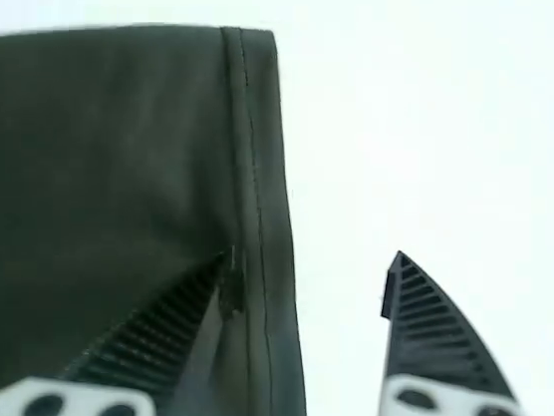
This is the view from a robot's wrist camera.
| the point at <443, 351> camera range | 3.6 inches |
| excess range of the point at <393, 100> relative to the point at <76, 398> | 5.2 inches |
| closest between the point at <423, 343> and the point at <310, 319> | the point at <423, 343> |
